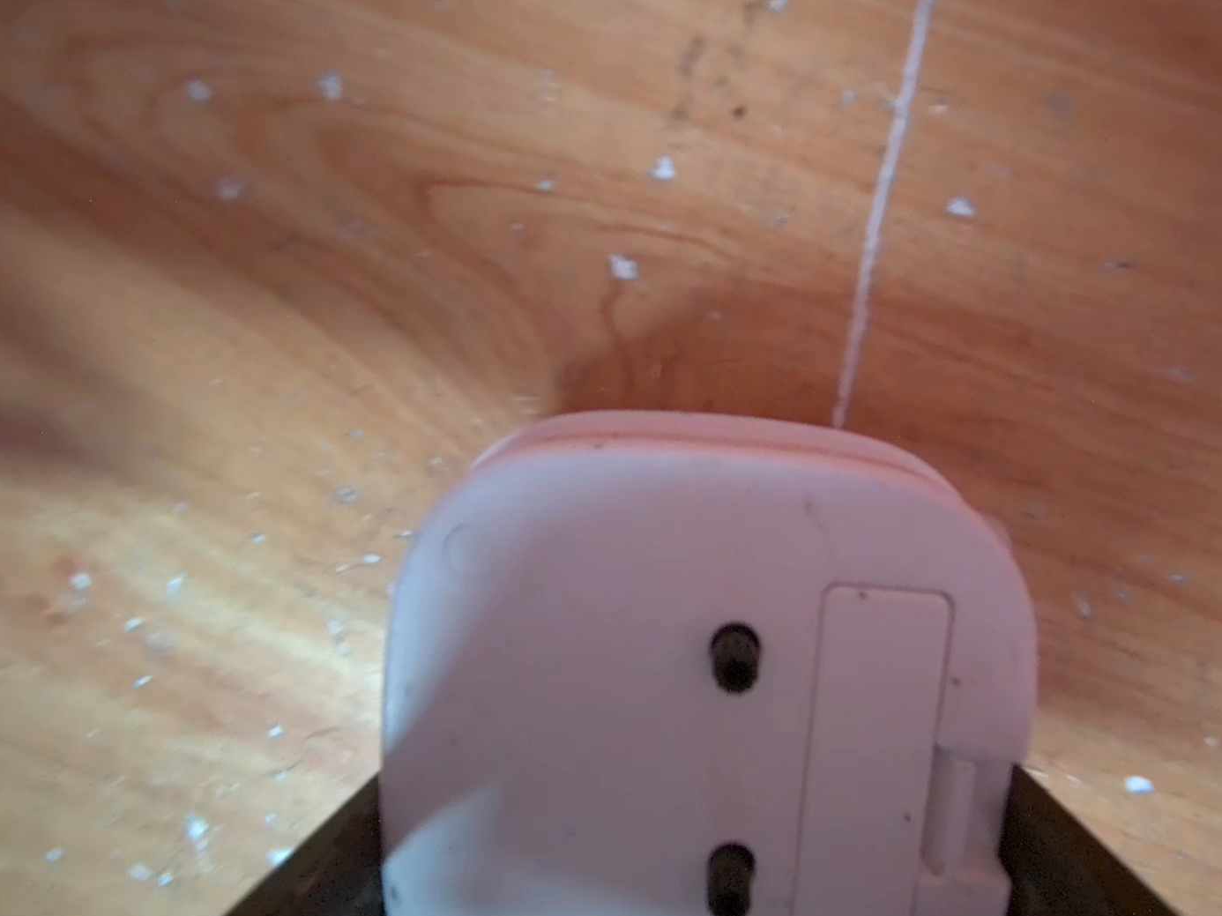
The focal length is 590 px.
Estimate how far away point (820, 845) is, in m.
0.079
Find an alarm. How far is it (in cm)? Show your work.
Location: (603, 599)
Opposite edges: (383, 705), (1034, 705)
Span in pixels = 1034 - 383 = 651 px
Real span ~ 8.6 cm
Depth = focal length * real span / span in pixels = 590 * 8.6 / 651 = 7.8 cm
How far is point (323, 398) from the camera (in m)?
0.121
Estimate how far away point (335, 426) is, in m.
0.122
